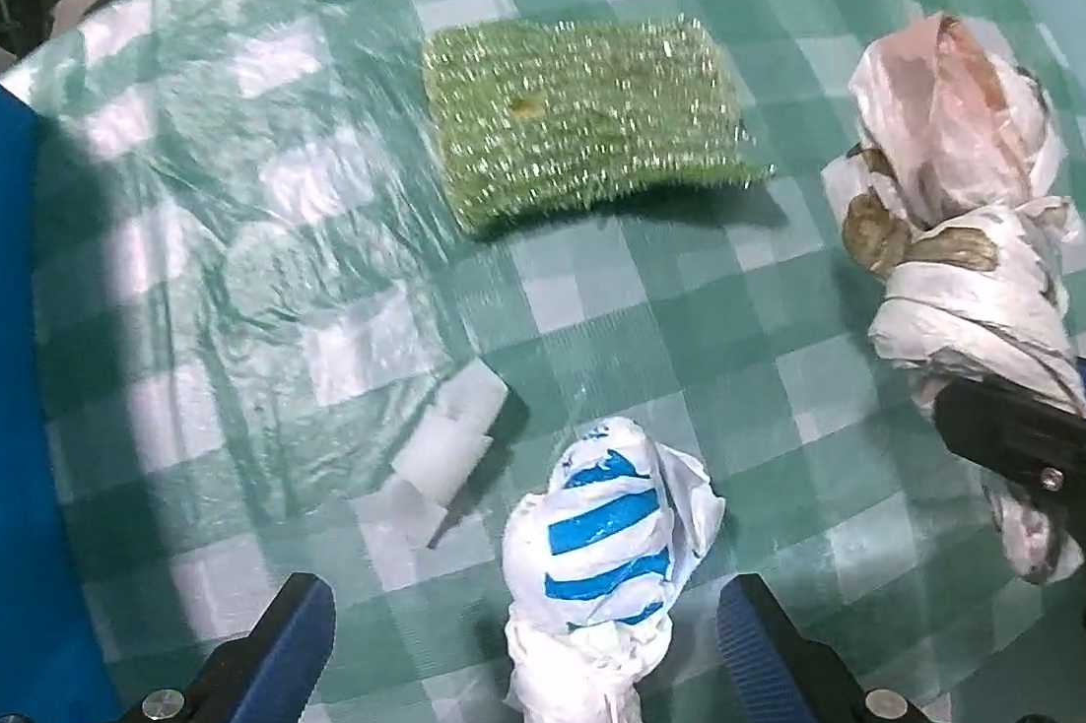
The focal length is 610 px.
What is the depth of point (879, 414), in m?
0.188
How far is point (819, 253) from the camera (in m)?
0.190
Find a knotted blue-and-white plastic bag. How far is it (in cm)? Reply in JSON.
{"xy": [600, 553], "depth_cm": 13.2}
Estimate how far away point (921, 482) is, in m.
0.188
